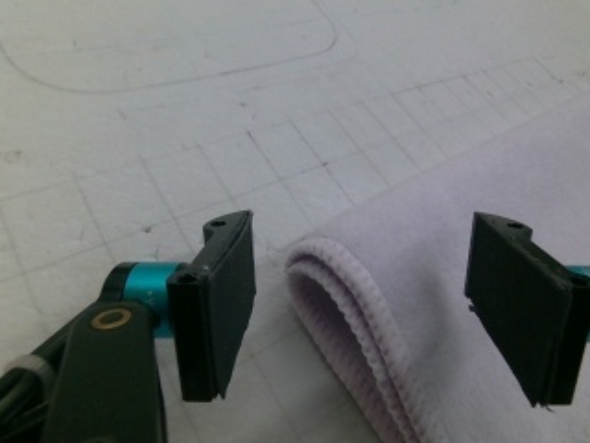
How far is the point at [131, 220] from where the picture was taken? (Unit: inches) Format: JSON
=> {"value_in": 4.8}
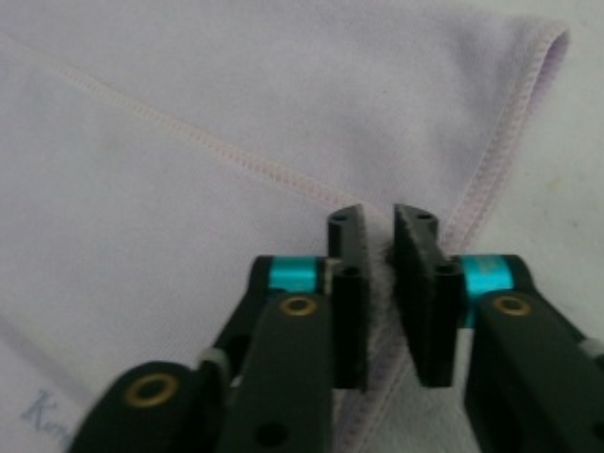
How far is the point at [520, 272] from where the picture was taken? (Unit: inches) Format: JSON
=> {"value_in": 2.9}
